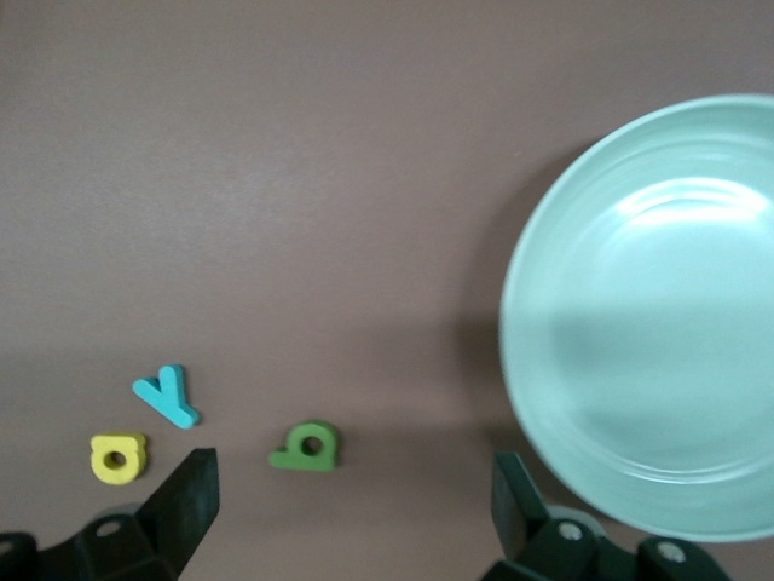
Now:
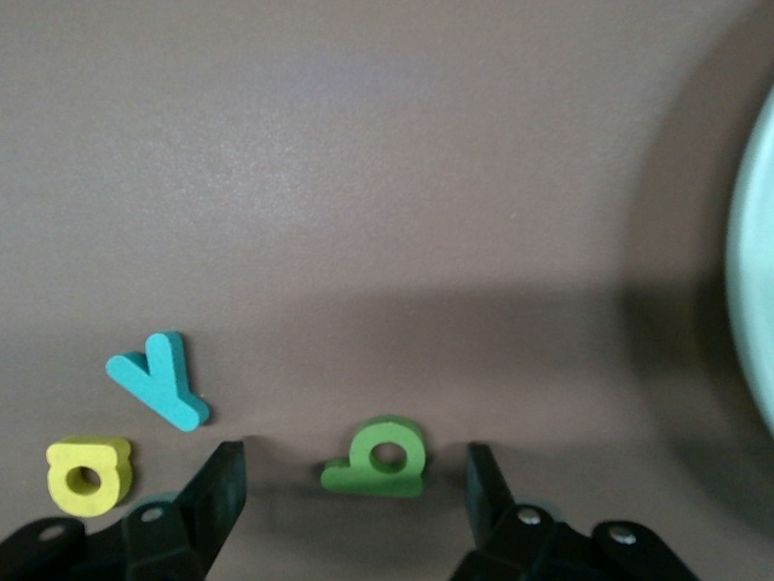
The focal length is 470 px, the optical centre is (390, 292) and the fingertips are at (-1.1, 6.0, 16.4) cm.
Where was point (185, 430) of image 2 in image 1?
[183, 428]
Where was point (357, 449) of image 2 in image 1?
[292, 441]
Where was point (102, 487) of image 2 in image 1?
[126, 465]
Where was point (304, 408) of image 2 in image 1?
[259, 414]
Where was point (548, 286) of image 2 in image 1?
[413, 325]
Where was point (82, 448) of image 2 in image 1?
[115, 439]
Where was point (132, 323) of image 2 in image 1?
[149, 358]
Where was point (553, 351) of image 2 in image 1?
[414, 369]
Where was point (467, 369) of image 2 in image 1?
[361, 387]
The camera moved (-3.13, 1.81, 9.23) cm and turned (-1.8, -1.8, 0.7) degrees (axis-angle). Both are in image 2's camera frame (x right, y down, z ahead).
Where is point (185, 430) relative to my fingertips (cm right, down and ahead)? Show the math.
Match in image 1: (183, 428)
Lens distortion: small, but the point shifts too little to triangulate reliably
Depth by eye ≈ 15.0 cm
Right of the camera = (x − centre x) × depth / focal length = (185 − 390) × 15.0 / 470 = -6.5 cm
Down from the camera = (y − centre y) × depth / focal length = (430 − 292) × 15.0 / 470 = 4.4 cm
From the fingertips = (right, down, depth) − fingertips = (-6.5, 4.4, 15.0) − (-1.1, 6.0, 16.4) = (-5.4, -1.6, -1.4) cm
If I closed now, would that point be between the fingertips? no
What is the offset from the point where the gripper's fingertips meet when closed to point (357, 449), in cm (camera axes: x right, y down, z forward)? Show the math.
Match in image 1: (292, 441)
Lens distortion: small
Corrected for the turn = (292, 441) rotated by (1.8, 1.8, -0.7) degrees = (310, 425)
Parallax in x = 310 − 357 = -47 px
Pixels from centre = 310 − 390 = -80 px
Depth = (focal length × move right − pixels from centre × move ahead) / parallax = (470 × (-3.13) − (-80) × 9.23) / (-47) = (-1471.1 − (-738.4)) / (-47) = -732.7 / (-47) = 15.6 cm
Right of the camera = (x − centre x) × depth / focal length = (357 − 390) × 15.6 / 470 = -1.1 cm
Down from the camera = (y − centre y) × depth / focal length = (449 − 292) × 15.6 / 470 = 5.2 cm
From the fingertips = (right, down, depth) − fingertips = (-1.1, 5.2, 15.6) − (-1.1, 6.0, 16.4) = (0.0, -0.8, -0.8) cm
If I closed now, would that point be between the fingertips? yes
